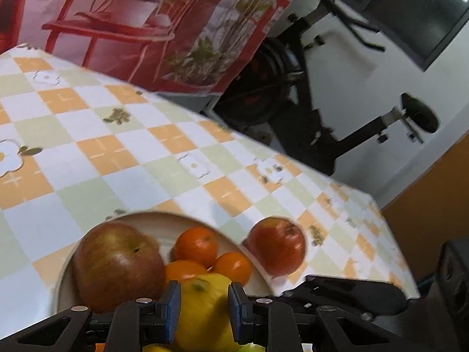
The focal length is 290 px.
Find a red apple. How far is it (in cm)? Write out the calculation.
Location: (277, 241)
Edge pixels: (259, 221), (298, 267)
Apparent span = √((298 − 259)² + (267 − 221)²) = 60 px
Real span ≈ 6.5 cm
Distance from the camera = focal length × real span ÷ apparent span = 290 × 6.5 ÷ 60 = 31.4 cm
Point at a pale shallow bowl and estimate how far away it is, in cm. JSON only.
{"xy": [164, 225], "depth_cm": 26.2}
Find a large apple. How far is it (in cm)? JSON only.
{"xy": [118, 262], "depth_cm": 16.9}
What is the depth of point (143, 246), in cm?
19.2
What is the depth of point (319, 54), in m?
1.316
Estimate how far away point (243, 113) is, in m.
1.416
